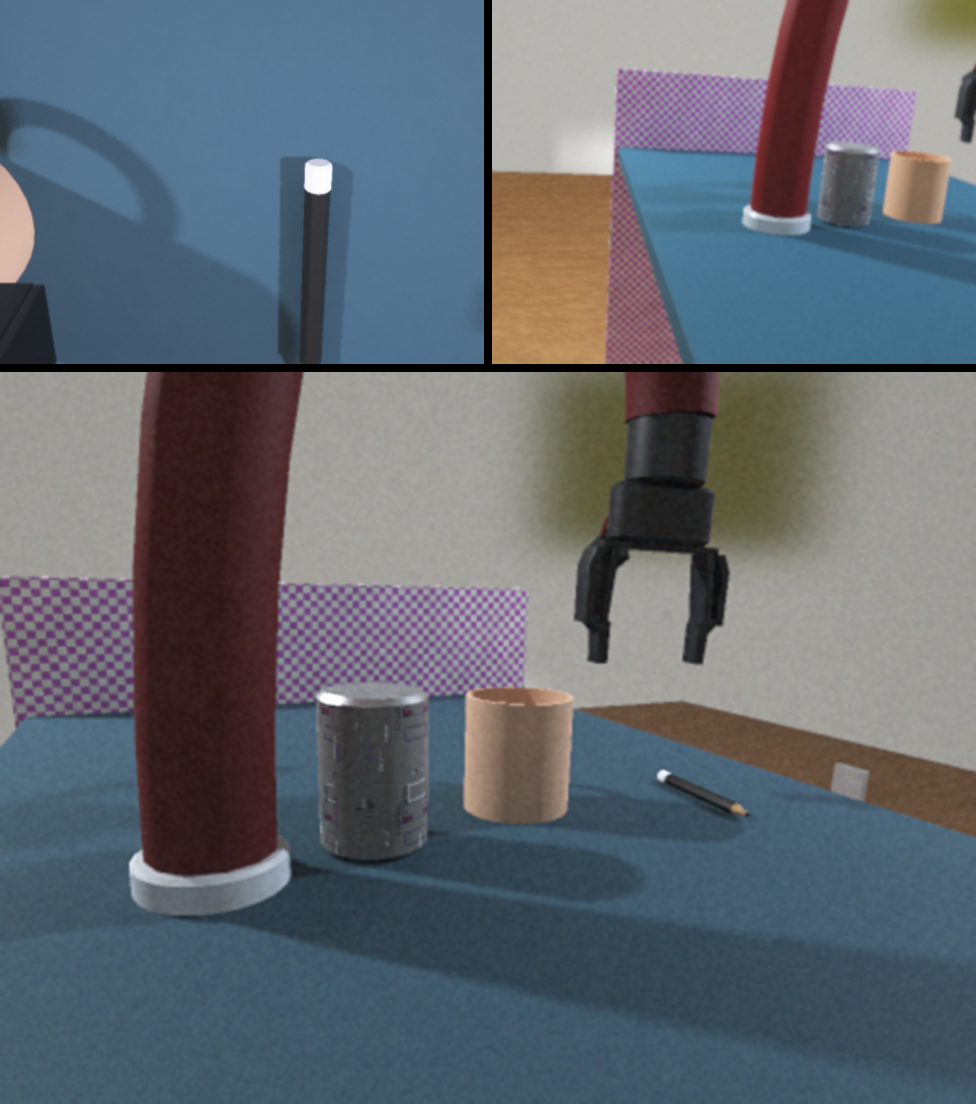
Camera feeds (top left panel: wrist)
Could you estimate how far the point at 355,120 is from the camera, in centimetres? ~20.7 cm
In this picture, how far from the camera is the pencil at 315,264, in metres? ~0.222 m
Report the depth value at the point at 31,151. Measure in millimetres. ~213 mm
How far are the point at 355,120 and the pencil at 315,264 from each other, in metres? ~0.063 m
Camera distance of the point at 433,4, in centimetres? ~18.9 cm
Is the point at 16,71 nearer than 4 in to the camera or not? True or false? False
